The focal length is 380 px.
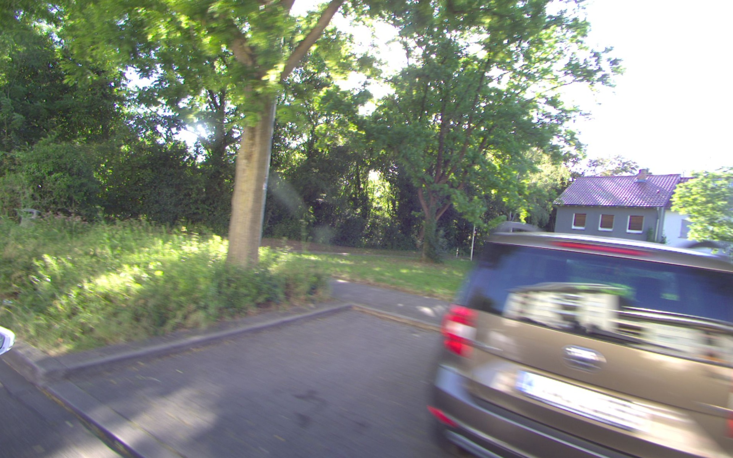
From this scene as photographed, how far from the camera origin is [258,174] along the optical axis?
6.49m

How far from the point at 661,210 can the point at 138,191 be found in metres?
36.0

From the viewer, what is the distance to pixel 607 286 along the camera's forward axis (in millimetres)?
1847

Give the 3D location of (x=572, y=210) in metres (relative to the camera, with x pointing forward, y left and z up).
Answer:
(34.86, -18.89, 2.54)

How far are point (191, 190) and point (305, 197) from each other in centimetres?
923

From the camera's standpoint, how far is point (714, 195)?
1699 centimetres

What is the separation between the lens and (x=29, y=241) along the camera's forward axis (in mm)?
6296

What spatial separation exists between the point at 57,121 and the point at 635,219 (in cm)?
3953

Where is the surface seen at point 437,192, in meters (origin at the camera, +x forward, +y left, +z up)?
(18.88, -3.49, 2.24)

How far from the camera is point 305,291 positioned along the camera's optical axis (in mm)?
6410

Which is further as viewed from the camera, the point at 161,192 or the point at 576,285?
the point at 161,192

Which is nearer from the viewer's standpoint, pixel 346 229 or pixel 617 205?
pixel 346 229

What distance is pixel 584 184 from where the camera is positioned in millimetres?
37605

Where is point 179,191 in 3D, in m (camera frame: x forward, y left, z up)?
(17.56, 8.79, 2.14)

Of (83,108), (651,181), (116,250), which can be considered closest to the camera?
(116,250)

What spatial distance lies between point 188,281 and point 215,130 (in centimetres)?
1706

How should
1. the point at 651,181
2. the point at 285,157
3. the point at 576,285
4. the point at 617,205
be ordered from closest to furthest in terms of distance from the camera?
1. the point at 576,285
2. the point at 285,157
3. the point at 617,205
4. the point at 651,181

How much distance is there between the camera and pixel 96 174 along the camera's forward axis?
15839mm

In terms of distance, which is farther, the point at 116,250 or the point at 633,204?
the point at 633,204

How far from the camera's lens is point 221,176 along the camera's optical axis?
19401 mm

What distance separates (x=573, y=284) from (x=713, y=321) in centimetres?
57

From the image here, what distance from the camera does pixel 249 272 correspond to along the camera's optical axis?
5732 mm

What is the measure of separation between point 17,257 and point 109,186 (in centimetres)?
1261
